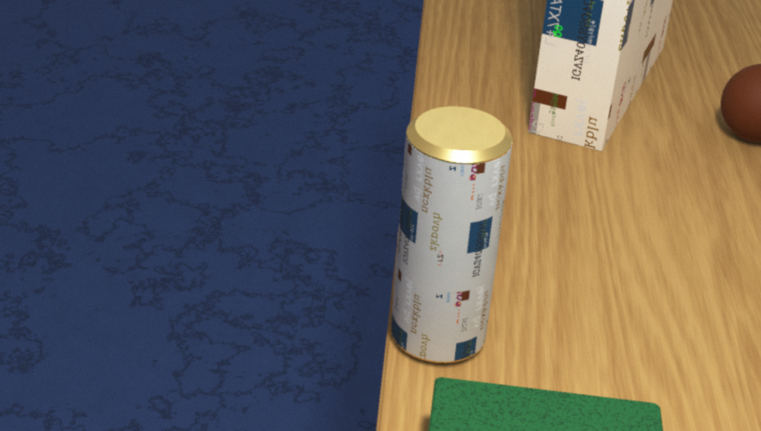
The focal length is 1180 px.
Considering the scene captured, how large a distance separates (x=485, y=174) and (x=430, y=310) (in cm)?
8.6

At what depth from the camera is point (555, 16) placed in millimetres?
807

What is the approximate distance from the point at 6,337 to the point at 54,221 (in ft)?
0.944

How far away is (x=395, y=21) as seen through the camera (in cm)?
258.1

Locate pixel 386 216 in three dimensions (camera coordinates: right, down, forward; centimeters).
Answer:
(1.0, 0.2, 193.4)

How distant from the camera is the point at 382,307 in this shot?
1.733 metres

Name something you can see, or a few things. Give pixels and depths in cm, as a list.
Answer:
- can [449, 232]: 58.8 cm

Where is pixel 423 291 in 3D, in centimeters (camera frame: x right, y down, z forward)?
(2.2, 3.9, 61.3)

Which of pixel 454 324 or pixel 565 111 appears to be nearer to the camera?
pixel 454 324

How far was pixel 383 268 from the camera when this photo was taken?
1.813 metres

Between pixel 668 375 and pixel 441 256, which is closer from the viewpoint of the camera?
pixel 441 256

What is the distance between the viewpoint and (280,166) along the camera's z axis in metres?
2.047

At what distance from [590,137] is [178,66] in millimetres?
1615

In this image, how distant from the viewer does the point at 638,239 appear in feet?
2.471

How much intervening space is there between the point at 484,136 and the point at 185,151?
1.544m

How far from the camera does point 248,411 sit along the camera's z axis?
5.032 feet

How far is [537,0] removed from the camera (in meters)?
1.067

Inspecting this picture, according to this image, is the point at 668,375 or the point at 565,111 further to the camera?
the point at 565,111
